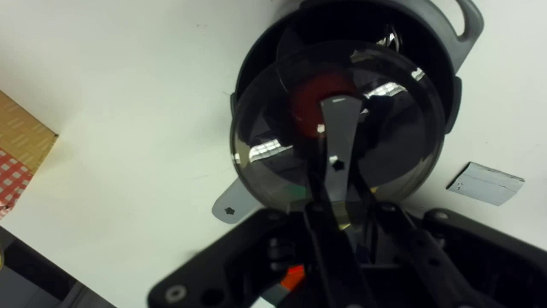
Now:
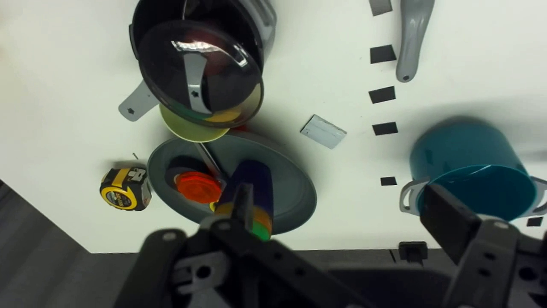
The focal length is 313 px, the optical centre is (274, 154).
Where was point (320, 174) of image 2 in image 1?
hidden
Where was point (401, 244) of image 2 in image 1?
out of view
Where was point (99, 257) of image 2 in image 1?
out of view
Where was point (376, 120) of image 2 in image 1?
out of view
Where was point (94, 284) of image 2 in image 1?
out of view
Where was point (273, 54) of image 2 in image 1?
hidden
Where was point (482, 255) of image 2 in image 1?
on the gripper
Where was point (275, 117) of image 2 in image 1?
hidden
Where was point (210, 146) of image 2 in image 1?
hidden
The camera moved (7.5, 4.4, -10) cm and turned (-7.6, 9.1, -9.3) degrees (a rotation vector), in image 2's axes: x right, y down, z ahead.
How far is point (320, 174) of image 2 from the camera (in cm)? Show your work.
In image 1: hidden, so can't triangulate
Depth by eye ≈ 47.2 cm
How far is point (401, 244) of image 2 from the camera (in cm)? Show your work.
In image 1: out of view, so can't triangulate
Depth by eye ≈ 56.7 cm
